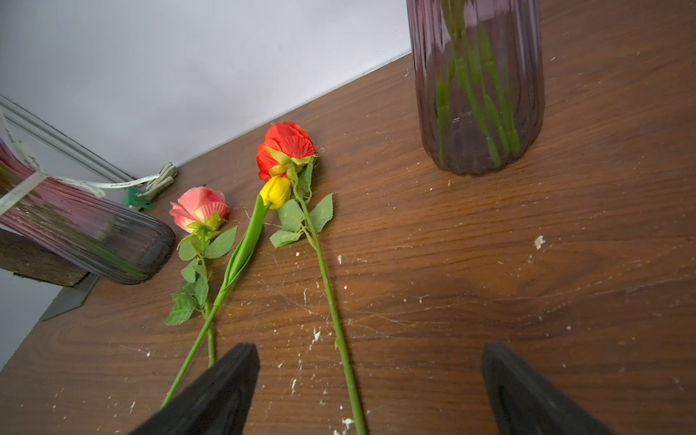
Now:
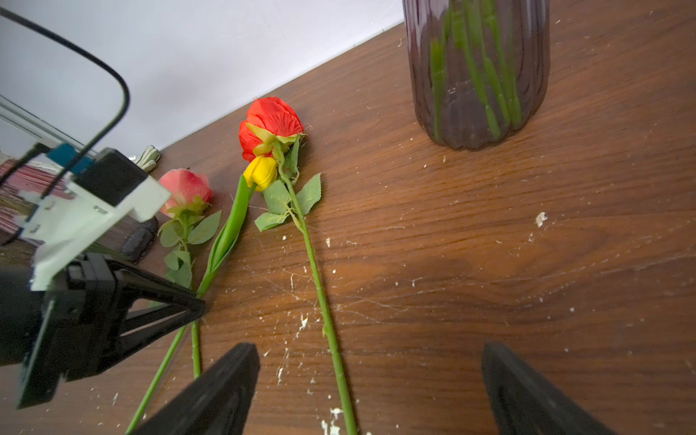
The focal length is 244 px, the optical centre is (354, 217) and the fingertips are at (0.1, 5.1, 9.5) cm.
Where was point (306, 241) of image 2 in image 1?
[319, 258]
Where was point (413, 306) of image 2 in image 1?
[420, 322]
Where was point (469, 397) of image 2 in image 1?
[474, 409]
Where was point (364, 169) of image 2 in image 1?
[373, 191]
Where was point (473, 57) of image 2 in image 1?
[474, 95]
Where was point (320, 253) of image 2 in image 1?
[332, 269]
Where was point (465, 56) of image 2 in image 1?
[467, 94]
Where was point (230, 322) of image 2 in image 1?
[245, 334]
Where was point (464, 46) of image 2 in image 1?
[466, 86]
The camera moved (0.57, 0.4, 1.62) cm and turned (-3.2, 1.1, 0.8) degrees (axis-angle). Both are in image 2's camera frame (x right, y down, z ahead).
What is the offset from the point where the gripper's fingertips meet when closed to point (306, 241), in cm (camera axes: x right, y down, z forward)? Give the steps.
Same point in image 1: (319, 258)
Lens distortion: small
Without the rotation = (319, 258) rotated by (3.2, -1.1, -0.8) degrees = (315, 245)
Shift in x = 315 - 306 = 9 px, too small to triangulate
Depth ≈ 23.8 cm
Right of the camera = (x - centre x) * depth / focal length = (306 - 354) * 23.8 / 244 = -4.7 cm
Down from the camera = (y - centre y) * depth / focal length = (241 - 217) * 23.8 / 244 = 2.3 cm
From the fingertips = (right, down, depth) - fingertips = (-4.7, 2.3, 23.8) - (0.1, 5.1, 9.5) = (-4.8, -2.8, 14.3) cm
If I closed now, would that point be between the fingertips? no
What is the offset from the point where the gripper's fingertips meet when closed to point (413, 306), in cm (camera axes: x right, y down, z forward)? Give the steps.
Same point in image 1: (420, 322)
Lens distortion: small
Without the rotation = (420, 322) rotated by (3.2, -1.1, -0.8) degrees = (415, 305)
Shift in x = 415 - 413 = 2 px, too small to triangulate
Depth ≈ 17.0 cm
Right of the camera ≈ 4.0 cm
Down from the camera ≈ 5.8 cm
From the fingertips = (right, down, depth) - fingertips = (4.0, 5.8, 17.0) - (0.1, 5.1, 9.5) = (3.9, 0.7, 7.5) cm
If I closed now, would that point be between the fingertips? no
